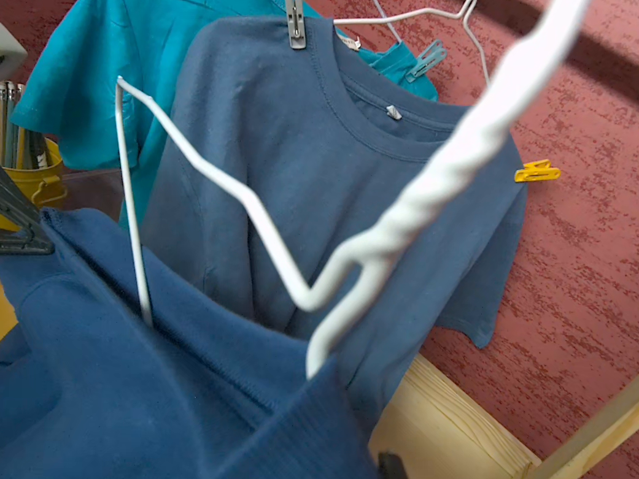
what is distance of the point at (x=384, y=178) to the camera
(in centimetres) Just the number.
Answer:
42.3
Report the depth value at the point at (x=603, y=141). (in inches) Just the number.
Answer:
18.0
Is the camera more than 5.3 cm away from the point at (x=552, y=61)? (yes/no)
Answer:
Yes.
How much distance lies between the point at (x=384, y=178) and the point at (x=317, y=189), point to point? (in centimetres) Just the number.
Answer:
7.1
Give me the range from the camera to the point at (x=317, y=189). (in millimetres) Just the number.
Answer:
409
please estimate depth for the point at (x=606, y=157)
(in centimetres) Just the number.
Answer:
46.1
